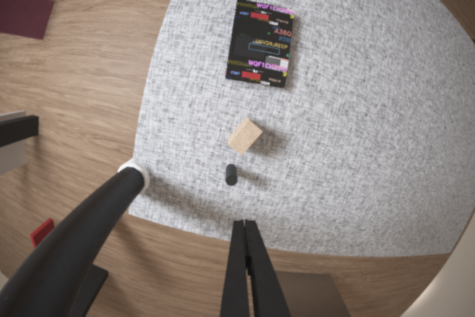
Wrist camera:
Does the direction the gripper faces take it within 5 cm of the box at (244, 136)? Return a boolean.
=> True
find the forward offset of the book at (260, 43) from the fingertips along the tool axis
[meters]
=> Something like 0.350 m.
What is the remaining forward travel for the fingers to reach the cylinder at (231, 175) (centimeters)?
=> Close to 29.2 cm.
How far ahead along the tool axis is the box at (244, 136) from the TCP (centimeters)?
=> 29.7 cm ahead.
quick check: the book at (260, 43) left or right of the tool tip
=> Looks like right.
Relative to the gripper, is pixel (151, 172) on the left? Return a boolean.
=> True
